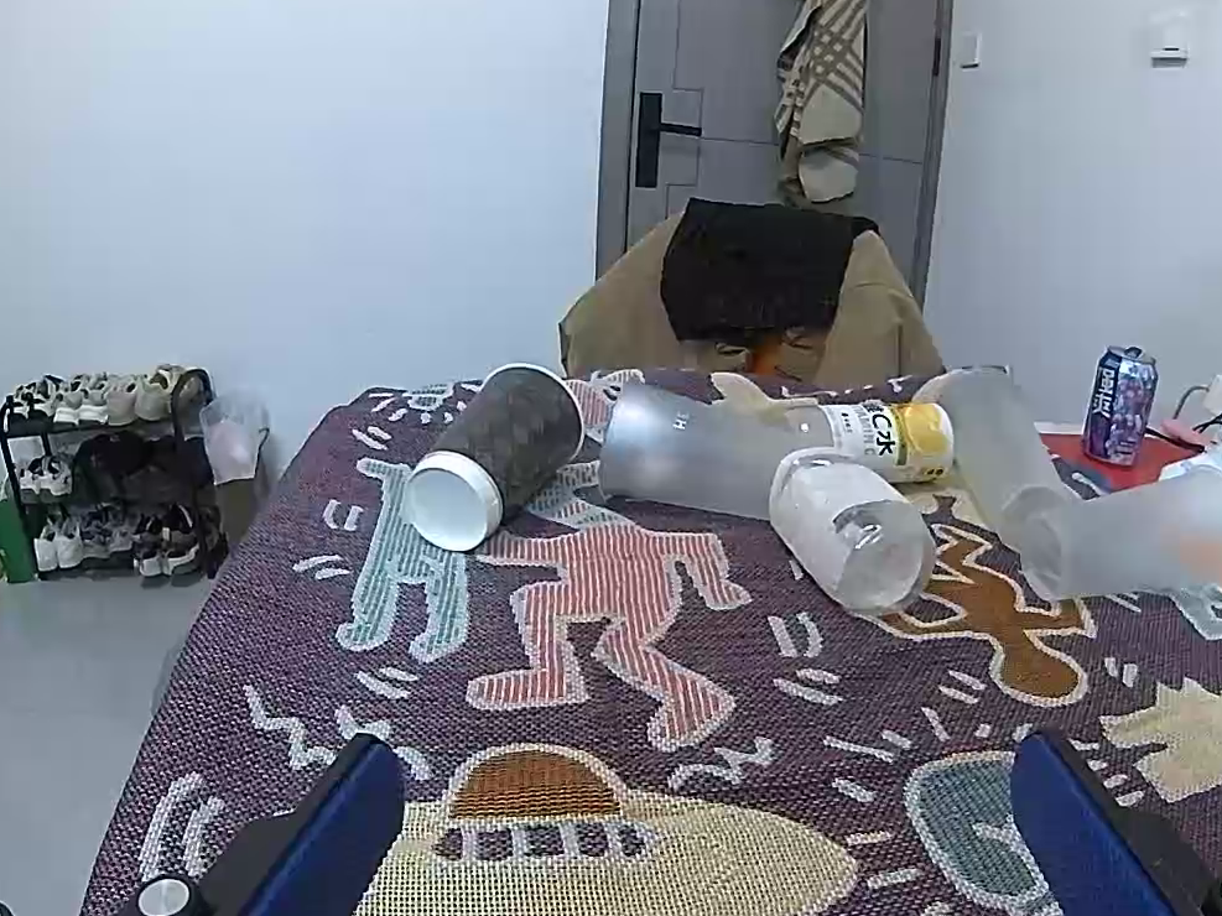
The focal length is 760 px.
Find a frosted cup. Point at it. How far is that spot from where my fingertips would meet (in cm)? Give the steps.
Where the fingertips would meet: at (702, 722), depth: about 13.1 cm
Frosted cup: at (674, 449), depth: about 50.0 cm
Ahead = object depth - fingertip depth = 50.0 - 13.1 = 36.9 cm
Right of the fingertips: about -1.9 cm
Down from the fingertips: about -8.4 cm
Straight-line distance = sqrt(ahead^2 + right^2 + down^2) = sqrt(36.9^2 + (-1.9)^2 + (-8.4)^2) = 37.9 cm
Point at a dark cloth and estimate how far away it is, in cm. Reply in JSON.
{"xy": [742, 270], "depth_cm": 113.3}
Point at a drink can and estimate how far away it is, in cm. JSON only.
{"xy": [1127, 376], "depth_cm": 65.2}
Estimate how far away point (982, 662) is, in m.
0.390
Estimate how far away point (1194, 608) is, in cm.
44.7
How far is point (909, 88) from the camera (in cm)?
172.8
